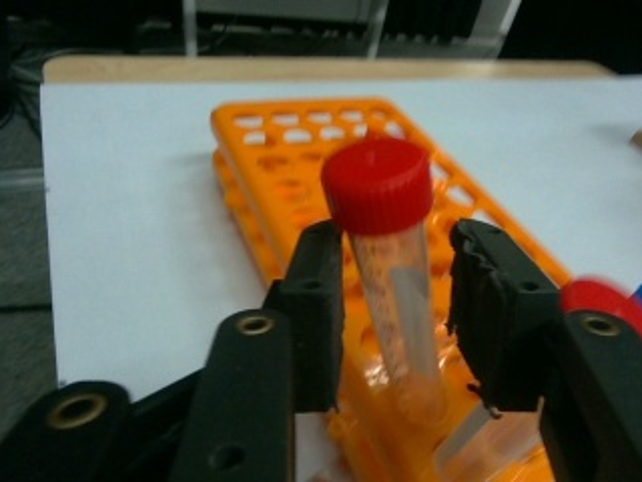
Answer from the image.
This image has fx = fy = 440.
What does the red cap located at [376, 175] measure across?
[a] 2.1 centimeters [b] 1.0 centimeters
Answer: [a] 2.1 centimeters
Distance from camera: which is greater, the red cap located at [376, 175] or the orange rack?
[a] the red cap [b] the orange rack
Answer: [b] the orange rack
